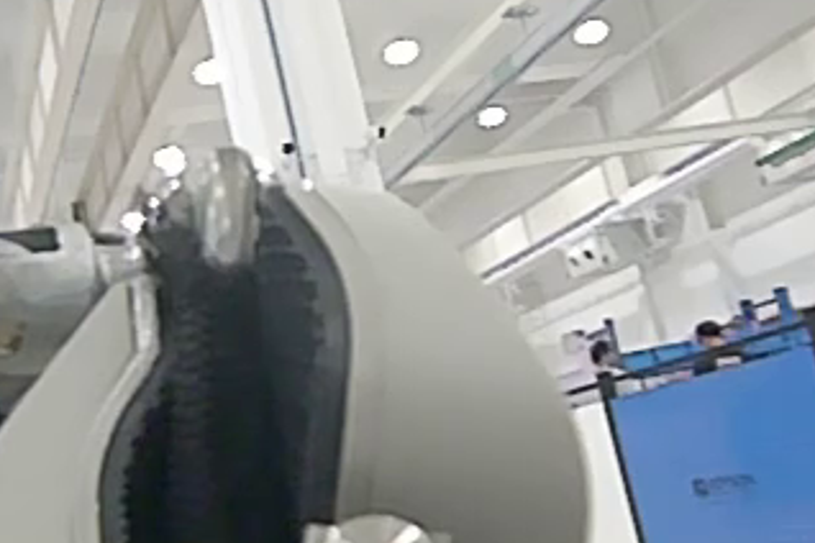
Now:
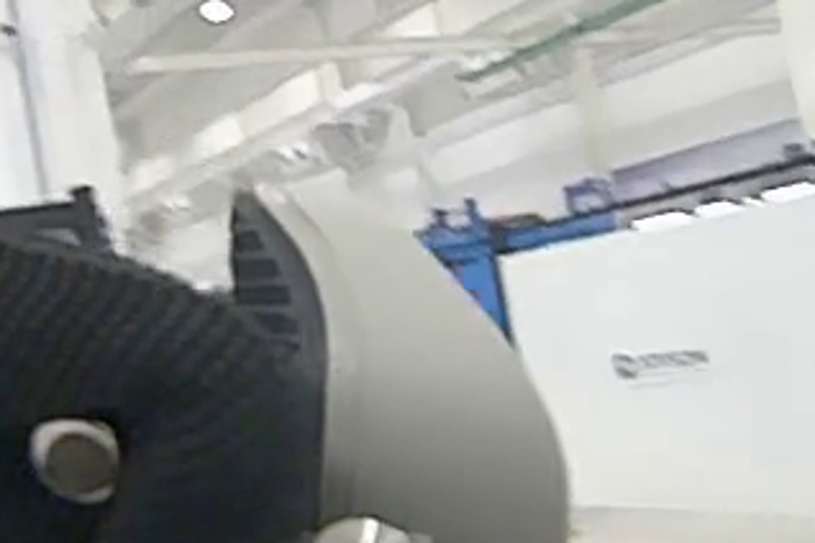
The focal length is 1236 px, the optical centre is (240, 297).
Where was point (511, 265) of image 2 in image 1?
out of view
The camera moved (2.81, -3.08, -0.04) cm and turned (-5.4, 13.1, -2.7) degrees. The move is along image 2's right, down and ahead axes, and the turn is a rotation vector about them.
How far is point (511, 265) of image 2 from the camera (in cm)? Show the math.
Same point in image 1: out of view, so can't triangulate
Estimated depth ~ 445.6 cm
